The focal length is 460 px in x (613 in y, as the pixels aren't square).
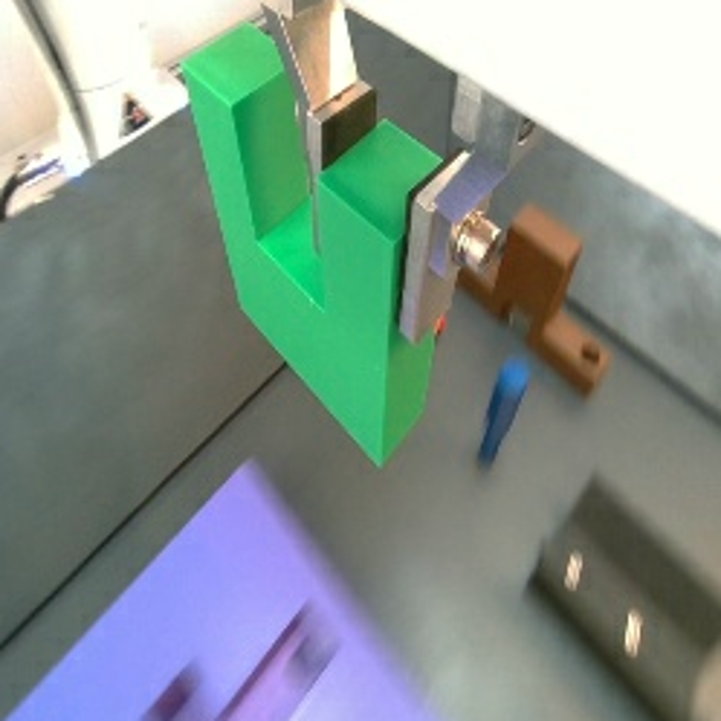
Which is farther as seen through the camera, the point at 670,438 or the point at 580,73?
the point at 670,438

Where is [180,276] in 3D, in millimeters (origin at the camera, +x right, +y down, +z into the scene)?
(-166, -58, 415)

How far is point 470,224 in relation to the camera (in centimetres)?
11.8

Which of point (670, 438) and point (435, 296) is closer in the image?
point (435, 296)

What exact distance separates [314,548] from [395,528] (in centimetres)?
7.2

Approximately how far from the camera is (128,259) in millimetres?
391

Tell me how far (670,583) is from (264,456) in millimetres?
346

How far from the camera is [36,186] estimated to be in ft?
1.831

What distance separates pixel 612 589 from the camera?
0.366 m

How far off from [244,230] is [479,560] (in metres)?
0.294

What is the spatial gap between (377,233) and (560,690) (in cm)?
33.3

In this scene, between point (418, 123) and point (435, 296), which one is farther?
point (418, 123)

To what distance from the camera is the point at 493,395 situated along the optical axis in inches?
14.46

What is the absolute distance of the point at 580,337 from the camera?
1.490 ft

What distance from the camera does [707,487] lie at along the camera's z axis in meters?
0.411

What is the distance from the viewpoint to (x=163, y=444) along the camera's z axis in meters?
0.413

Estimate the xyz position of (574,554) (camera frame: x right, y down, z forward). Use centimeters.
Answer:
(17.9, 12.2, 38.0)

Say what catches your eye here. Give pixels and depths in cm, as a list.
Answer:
- dark olive U-shaped block (644, 597): 36.2 cm
- blue stick (505, 409): 36.2 cm
- purple board (207, 612): 31.7 cm
